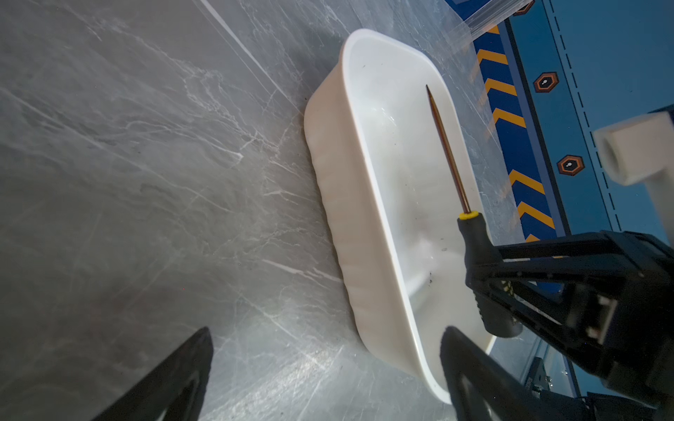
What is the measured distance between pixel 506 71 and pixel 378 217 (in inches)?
30.00

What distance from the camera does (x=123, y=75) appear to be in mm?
126

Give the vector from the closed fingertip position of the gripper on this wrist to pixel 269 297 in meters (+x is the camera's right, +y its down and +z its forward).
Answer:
(-0.040, 0.004, 0.059)

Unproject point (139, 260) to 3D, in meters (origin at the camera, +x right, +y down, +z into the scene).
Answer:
(-0.095, 0.025, 0.116)

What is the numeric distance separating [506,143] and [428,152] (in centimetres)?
55.1

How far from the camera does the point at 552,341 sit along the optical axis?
0.157 meters

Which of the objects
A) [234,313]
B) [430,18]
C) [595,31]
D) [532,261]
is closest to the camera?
[234,313]

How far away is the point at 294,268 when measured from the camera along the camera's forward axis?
0.552 ft

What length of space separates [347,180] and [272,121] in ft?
0.244

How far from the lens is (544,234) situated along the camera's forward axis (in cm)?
61.1

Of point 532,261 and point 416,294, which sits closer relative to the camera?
point 532,261

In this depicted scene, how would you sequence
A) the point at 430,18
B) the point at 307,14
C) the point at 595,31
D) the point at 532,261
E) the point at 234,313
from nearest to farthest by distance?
the point at 234,313, the point at 532,261, the point at 307,14, the point at 430,18, the point at 595,31

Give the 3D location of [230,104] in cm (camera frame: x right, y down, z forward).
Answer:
(-6.9, -6.6, 16.1)

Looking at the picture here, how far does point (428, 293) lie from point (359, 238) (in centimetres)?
16.0

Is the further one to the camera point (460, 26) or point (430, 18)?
point (460, 26)

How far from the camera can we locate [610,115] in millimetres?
517

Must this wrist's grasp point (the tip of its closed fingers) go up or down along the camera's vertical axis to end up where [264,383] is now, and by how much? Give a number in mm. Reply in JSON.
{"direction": "down", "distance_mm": 48}

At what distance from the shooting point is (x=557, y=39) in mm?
567

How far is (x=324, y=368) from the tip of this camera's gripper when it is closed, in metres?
0.093

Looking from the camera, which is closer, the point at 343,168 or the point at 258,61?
the point at 343,168

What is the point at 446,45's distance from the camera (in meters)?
0.478

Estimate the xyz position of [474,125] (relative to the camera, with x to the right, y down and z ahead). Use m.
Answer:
(0.303, -0.161, 0.498)

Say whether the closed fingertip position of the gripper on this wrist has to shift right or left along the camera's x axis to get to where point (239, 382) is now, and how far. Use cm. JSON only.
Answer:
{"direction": "left", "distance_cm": 5.1}

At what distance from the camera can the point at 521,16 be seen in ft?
2.011

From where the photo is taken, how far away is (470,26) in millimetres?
668

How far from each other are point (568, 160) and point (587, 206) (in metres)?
0.109

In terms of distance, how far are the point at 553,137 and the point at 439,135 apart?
56.2 cm
